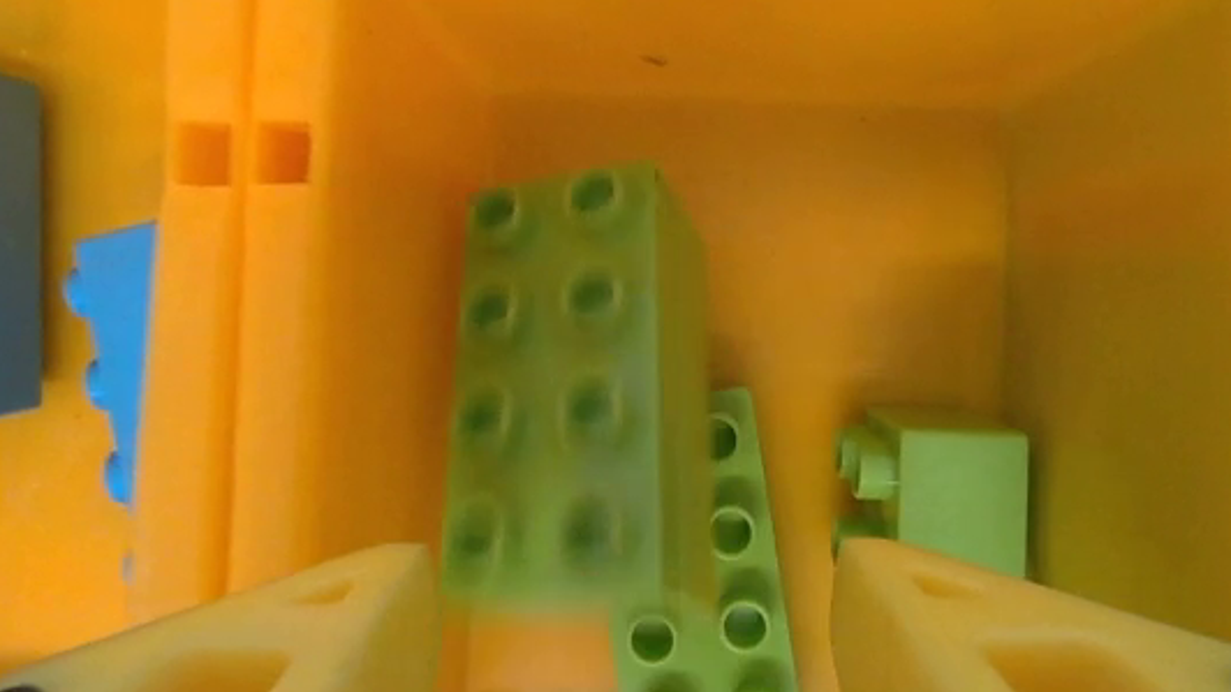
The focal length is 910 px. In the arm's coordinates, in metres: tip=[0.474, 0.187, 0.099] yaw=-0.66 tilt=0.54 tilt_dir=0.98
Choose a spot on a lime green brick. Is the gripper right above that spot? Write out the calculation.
Lime green brick: at (577, 473)
Where the gripper would land: (639, 522)
Error right in the image ≈ -0.009 m
Error up in the image ≈ 0.006 m
Image right, in the arm's axes = (cos(yaw), sin(yaw)) = (cos(-0.66), sin(-0.66)) = (0.790, -0.613)
Image up, in the arm's axes = (-sin(yaw), cos(yaw)) = (0.613, 0.790)
Move = error right × image right + error up × image up = -0.009 × (0.790, -0.613) + 0.006 × (0.613, 0.790) = (-0.003, 0.010) m
Target = tip + move = (0.474, 0.187) + (-0.003, 0.010) = (0.471, 0.197) m
Length of the move = √((-0.003)² + 0.010²) = 0.010 m
Lined up (within 0.02 m)? 0.010 < 0.02, so yes
